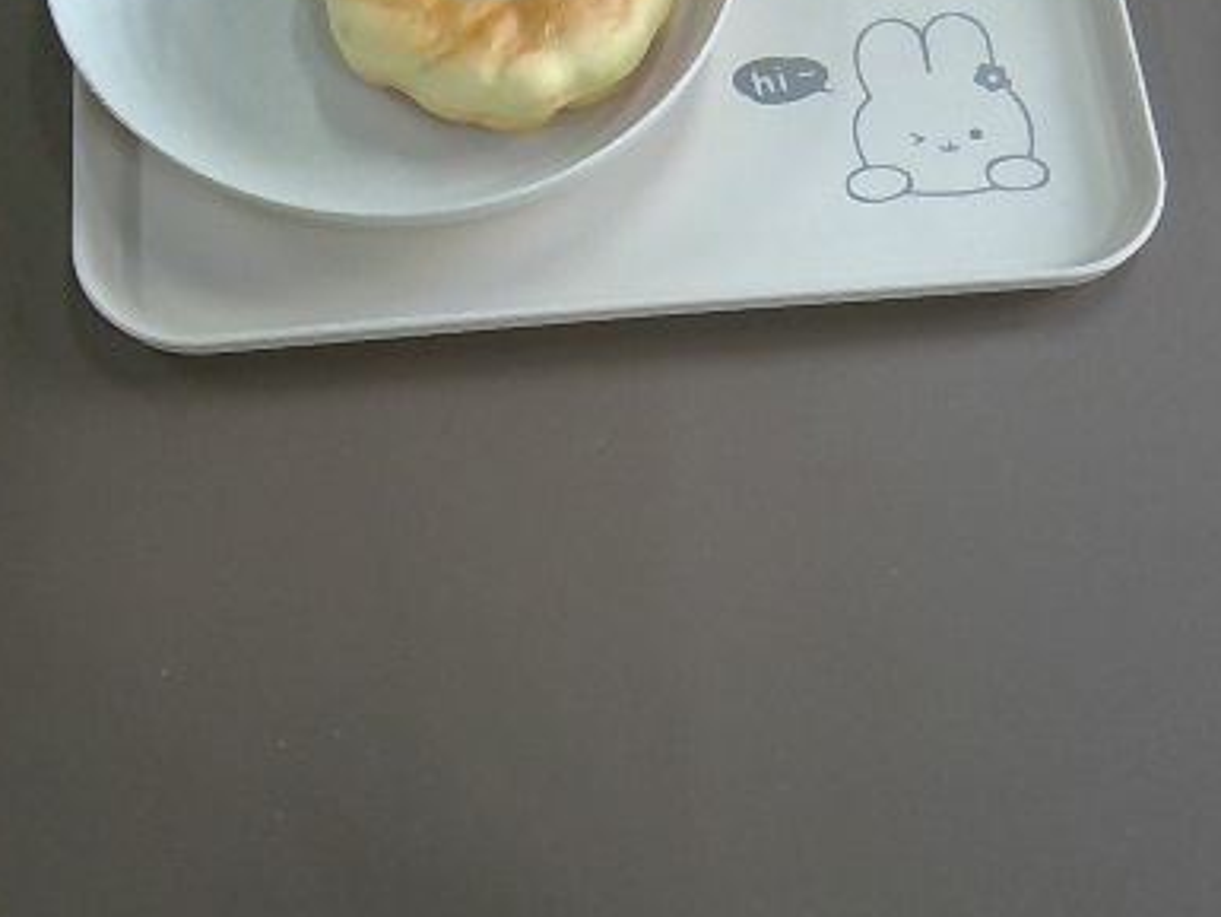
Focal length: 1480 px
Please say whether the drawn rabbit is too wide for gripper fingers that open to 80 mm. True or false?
false

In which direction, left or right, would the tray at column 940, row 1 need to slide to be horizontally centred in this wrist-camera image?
left

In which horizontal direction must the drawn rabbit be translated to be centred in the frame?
left

